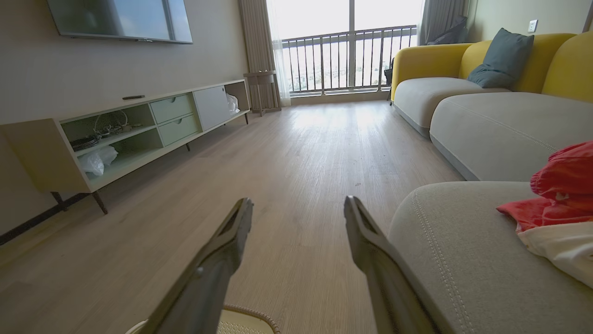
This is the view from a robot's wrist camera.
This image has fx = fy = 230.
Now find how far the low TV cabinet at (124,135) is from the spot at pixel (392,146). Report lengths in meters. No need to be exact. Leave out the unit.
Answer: 1.7
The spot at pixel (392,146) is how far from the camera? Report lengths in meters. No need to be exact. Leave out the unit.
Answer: 1.6
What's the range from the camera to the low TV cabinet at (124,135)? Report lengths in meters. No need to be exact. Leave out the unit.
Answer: 1.3
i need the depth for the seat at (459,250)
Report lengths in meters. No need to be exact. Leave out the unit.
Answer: 0.3
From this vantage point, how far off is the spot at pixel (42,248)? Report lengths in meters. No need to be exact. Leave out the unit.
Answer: 1.0
